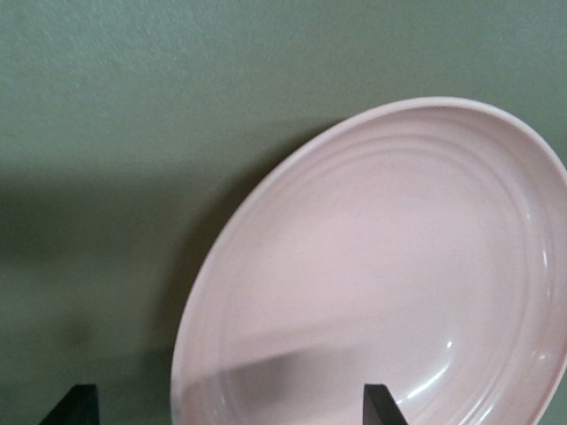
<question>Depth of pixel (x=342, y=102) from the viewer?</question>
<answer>The depth is 17.5 cm.</answer>
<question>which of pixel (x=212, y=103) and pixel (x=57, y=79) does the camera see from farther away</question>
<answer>Farther: pixel (x=212, y=103)</answer>
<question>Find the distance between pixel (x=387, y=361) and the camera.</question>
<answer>20.7 cm from the camera.</answer>
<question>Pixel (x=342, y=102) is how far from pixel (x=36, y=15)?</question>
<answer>Around 10.7 cm, point to point.</answer>
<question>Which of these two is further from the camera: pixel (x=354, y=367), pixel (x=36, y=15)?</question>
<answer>Pixel (x=354, y=367) is deeper.</answer>
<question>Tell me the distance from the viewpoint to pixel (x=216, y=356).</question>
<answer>About 16.1 cm from the camera.</answer>
